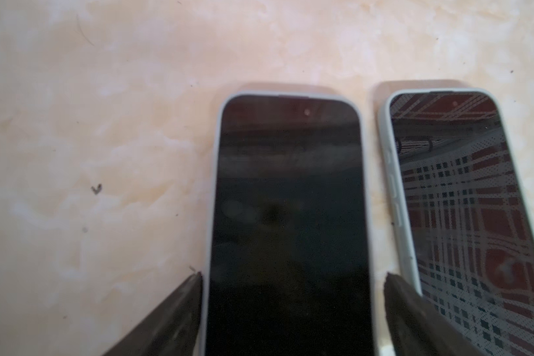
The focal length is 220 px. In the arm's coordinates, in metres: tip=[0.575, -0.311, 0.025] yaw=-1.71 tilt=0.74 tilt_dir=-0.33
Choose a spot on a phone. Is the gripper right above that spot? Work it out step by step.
Phone: pixel (288, 296)
Spot straight below the gripper: (292, 290)
Gap right in the image ≈ -0.003 m
Gap up in the image ≈ -0.002 m
Image right, in the arm's axes = (cos(yaw), sin(yaw)) = (cos(-1.71), sin(-1.71)) = (-0.139, -0.990)
Image up, in the arm's axes = (-sin(yaw), cos(yaw)) = (0.990, -0.139)
Move = gap right × image right + gap up × image up = -0.003 × (-0.139, -0.990) + (-0.002) × (0.990, -0.139) = (-0.002, 0.003) m
Target = tip + move = (0.575, -0.311) + (-0.002, 0.003) = (0.573, -0.308) m
Distance to move = √((-0.002)² + 0.003²) = 0.004 m
Lined up (within 0.02 m)? 0.004 < 0.02, so yes
